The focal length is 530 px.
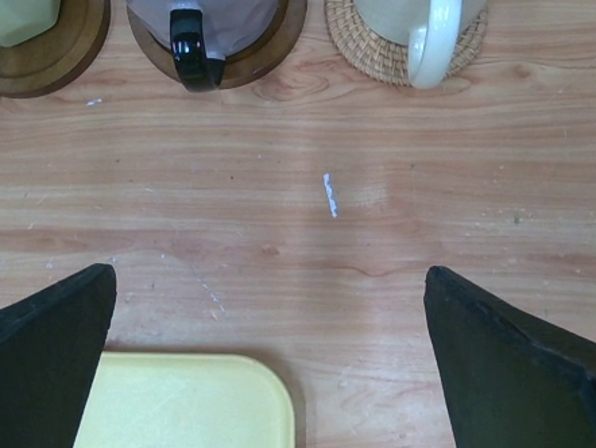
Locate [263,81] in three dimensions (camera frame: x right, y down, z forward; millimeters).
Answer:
(-21, -86, 316)

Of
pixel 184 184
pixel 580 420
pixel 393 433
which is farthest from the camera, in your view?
pixel 184 184

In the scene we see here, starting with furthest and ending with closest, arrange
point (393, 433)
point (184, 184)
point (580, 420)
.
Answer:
point (184, 184) → point (393, 433) → point (580, 420)

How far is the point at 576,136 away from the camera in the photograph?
305mm

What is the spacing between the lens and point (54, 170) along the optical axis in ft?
1.036

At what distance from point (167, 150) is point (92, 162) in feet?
0.154

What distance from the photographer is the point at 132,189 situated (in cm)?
31.2

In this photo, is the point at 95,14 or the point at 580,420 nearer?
the point at 580,420

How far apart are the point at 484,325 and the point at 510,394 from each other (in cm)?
1.5

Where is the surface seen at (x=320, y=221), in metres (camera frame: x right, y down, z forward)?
(0.013, -0.001, 0.306)

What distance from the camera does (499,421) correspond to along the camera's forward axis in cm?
10.0

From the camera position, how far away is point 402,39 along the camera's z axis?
11.78 inches

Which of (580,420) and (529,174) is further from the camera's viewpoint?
(529,174)

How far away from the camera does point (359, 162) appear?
1.012 ft

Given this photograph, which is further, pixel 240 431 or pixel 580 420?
pixel 240 431

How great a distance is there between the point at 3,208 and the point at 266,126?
168mm

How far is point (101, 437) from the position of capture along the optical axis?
29.5 cm

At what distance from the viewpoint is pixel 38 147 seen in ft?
1.042

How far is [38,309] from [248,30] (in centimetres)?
21.7

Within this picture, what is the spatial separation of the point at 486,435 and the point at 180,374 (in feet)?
0.723

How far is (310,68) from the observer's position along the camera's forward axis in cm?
31.6

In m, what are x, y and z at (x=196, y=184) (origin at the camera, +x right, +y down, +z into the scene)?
(-0.061, -0.024, 0.311)

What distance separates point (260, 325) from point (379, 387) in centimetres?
7.5
